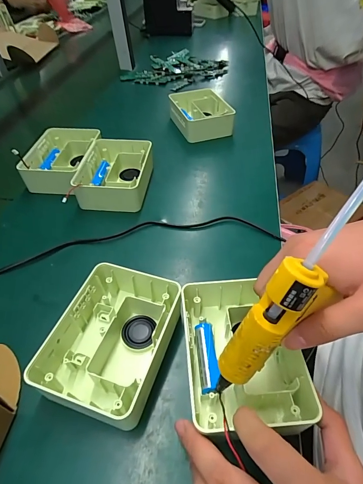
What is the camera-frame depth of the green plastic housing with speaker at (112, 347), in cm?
31.4
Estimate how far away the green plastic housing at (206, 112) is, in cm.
66.1
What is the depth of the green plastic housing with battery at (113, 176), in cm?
51.3
